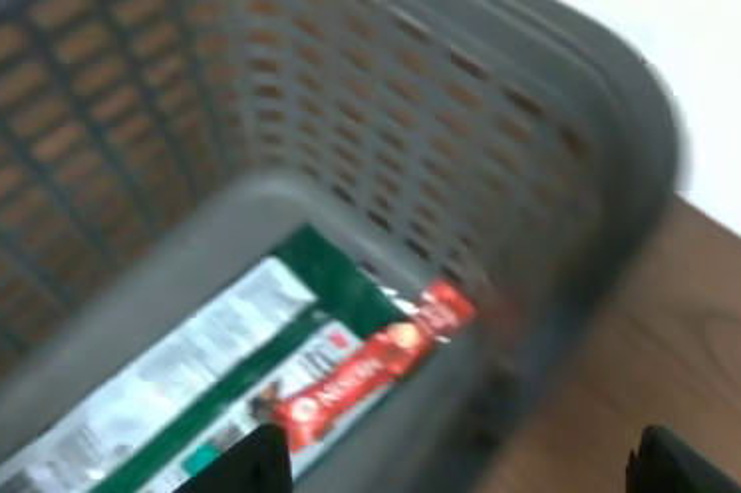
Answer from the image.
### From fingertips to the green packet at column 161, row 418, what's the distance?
363 millimetres

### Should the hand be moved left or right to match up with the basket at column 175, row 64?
left

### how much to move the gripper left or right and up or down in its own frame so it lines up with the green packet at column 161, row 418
left by 182 millimetres, down by 207 millimetres

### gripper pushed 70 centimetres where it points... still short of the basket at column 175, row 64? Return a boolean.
false

